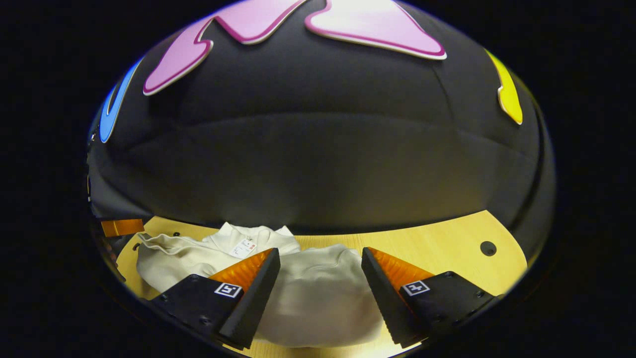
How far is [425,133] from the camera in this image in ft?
0.474

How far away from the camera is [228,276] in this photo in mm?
81

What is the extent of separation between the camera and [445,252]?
20.2 cm

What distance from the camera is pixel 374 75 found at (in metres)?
0.106

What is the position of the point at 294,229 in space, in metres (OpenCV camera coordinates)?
(-0.048, 0.104, 0.298)

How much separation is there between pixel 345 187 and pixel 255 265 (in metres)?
0.150

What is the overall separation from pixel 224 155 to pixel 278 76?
0.393 feet

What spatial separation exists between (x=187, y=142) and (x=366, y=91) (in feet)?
0.716

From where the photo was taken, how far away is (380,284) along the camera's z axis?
0.267ft

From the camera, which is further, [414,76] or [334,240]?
[334,240]

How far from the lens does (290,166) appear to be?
0.595 ft

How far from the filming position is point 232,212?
26.1 cm

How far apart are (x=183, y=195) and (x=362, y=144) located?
0.328 metres

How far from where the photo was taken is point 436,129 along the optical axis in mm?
139

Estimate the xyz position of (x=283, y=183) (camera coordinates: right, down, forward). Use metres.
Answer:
(-0.045, 0.000, 0.202)

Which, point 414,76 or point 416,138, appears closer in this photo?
point 414,76

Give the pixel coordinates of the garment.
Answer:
(318, 299)

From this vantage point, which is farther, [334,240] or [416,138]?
[334,240]
